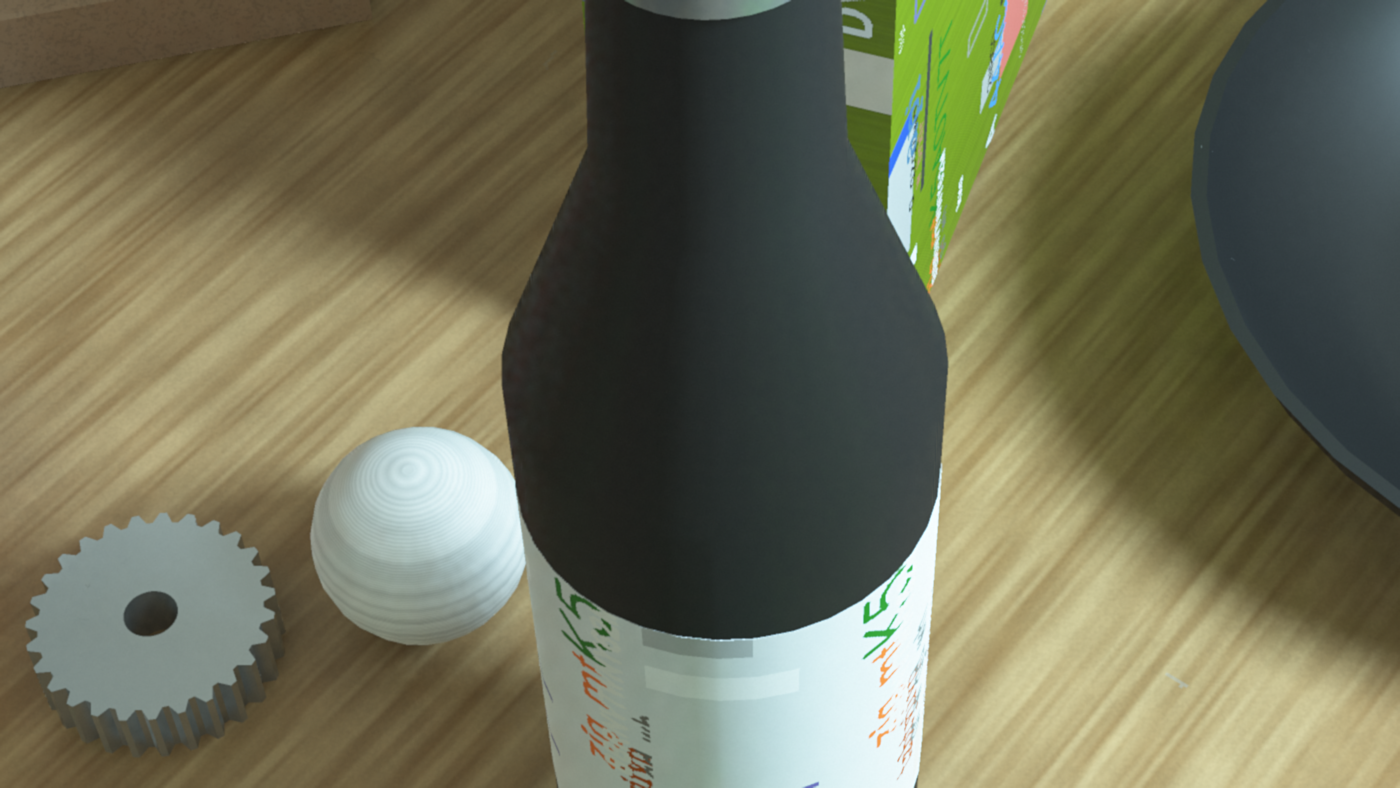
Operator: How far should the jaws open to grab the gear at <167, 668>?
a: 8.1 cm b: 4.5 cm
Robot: b
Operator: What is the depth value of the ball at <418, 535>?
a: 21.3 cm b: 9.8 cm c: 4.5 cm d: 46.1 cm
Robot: d
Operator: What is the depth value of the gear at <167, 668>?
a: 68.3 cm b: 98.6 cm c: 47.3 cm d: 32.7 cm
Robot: c
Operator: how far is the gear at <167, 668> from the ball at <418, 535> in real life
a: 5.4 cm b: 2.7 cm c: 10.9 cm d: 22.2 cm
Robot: a
